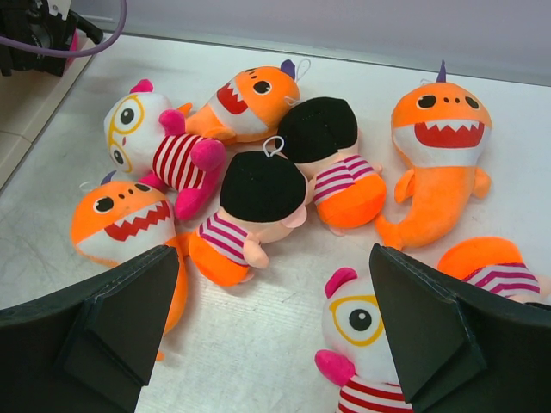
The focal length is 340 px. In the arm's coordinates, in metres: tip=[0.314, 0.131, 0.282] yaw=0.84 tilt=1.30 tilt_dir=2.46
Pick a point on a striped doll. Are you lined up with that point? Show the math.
Striped doll: at (318, 129)
Going straight down, the gripper lands at: (306, 319)
Offset right in the image ~ 0.028 m
Offset up in the image ~ 0.210 m
Image right, in the arm's axes = (cos(yaw), sin(yaw)) = (cos(0.84), sin(0.84)) = (0.667, 0.745)
Image up, in the arm's axes = (-sin(yaw), cos(yaw)) = (-0.745, 0.667)
Move = offset right * image right + offset up * image up = 0.028 * (0.667, 0.745) + 0.210 * (-0.745, 0.667) = (-0.138, 0.161) m
Goal = tip + move = (0.314, 0.131) + (-0.138, 0.161) = (0.176, 0.292) m
Length of the move = sqrt((-0.138)**2 + 0.161**2) = 0.212 m
Lined up (within 0.02 m)? 0.212 >= 0.02, so no
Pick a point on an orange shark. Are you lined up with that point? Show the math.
Orange shark: at (441, 124)
Going straight down, the gripper lands at: (306, 319)
Offset right in the image ~ 0.168 m
Offset up in the image ~ 0.203 m
Image right, in the arm's axes = (cos(yaw), sin(yaw)) = (cos(0.84), sin(0.84)) = (0.667, 0.745)
Image up, in the arm's axes = (-sin(yaw), cos(yaw)) = (-0.745, 0.667)
Move = offset right * image right + offset up * image up = 0.168 * (0.667, 0.745) + 0.203 * (-0.745, 0.667) = (-0.039, 0.261) m
Goal = tip + move = (0.314, 0.131) + (-0.039, 0.261) = (0.275, 0.392) m
Length of the move = sqrt((-0.039)**2 + 0.261**2) = 0.264 m
Lined up (within 0.02 m)? 0.264 >= 0.02, so no
